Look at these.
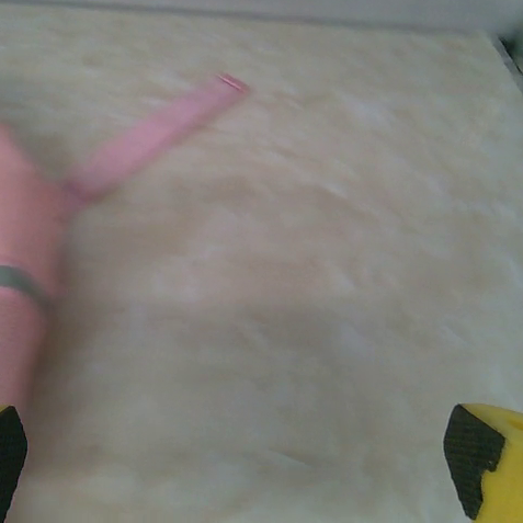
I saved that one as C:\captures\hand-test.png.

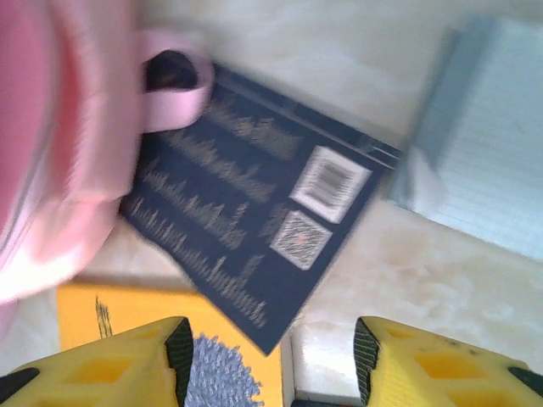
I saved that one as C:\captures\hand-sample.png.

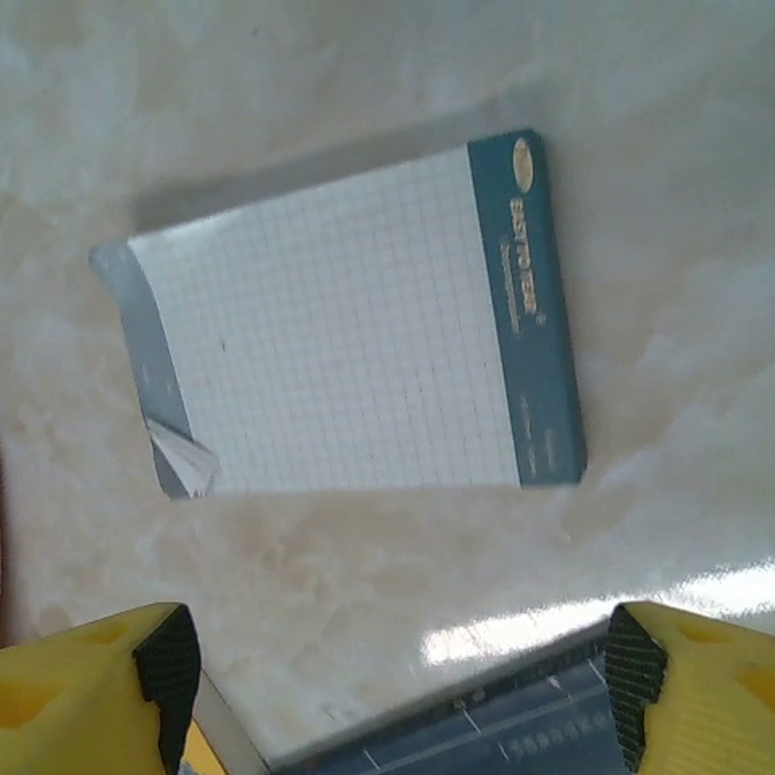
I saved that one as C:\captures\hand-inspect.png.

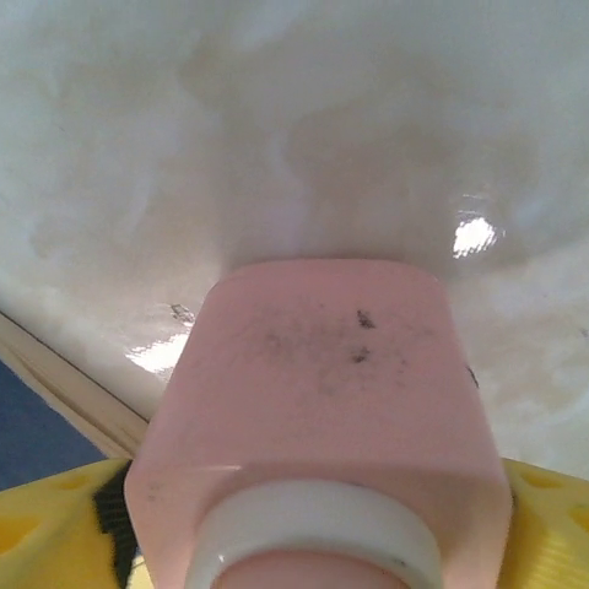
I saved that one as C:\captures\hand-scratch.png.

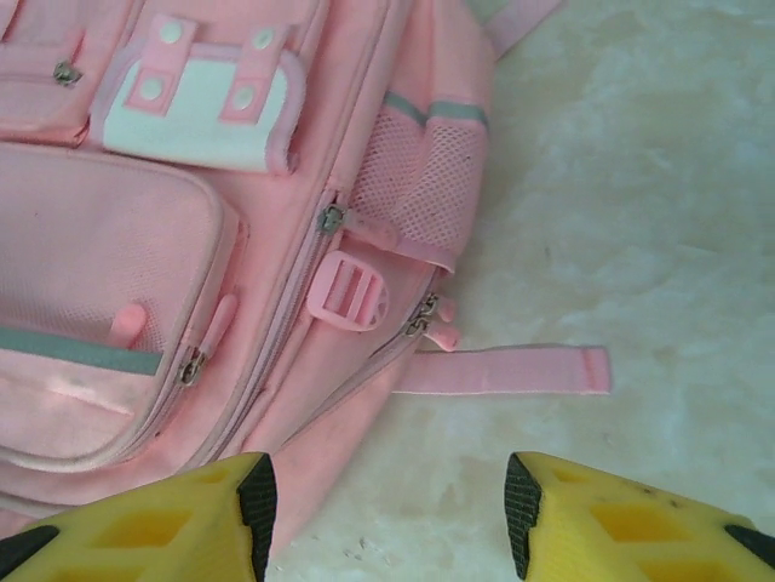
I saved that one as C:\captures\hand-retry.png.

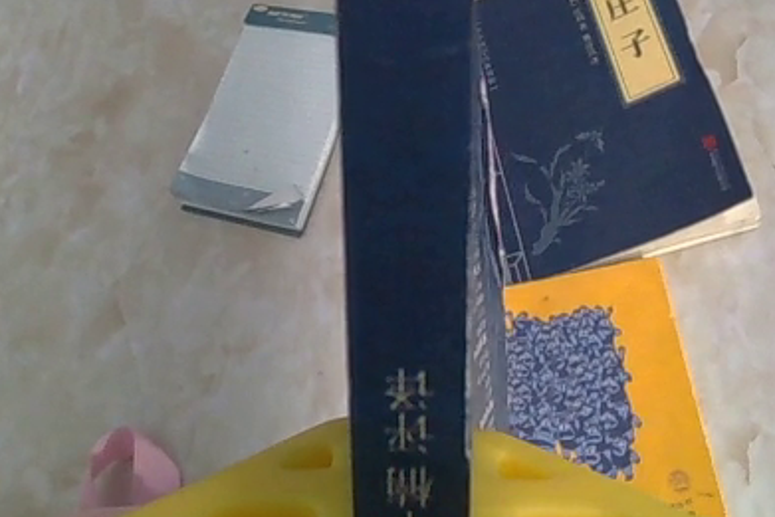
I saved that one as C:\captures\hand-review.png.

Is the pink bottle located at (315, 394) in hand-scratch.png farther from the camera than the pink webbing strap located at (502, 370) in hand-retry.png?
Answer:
No
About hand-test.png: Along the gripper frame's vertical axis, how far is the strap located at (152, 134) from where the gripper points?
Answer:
Up 2.2 centimetres
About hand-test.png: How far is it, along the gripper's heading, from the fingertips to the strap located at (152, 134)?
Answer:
Approximately 25.3 centimetres
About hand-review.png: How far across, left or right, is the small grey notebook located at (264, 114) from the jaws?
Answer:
Left 9.9 centimetres
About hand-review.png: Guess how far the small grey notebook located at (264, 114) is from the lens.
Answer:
Approximately 50.1 centimetres
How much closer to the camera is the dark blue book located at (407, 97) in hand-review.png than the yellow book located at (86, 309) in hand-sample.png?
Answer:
21.8 centimetres
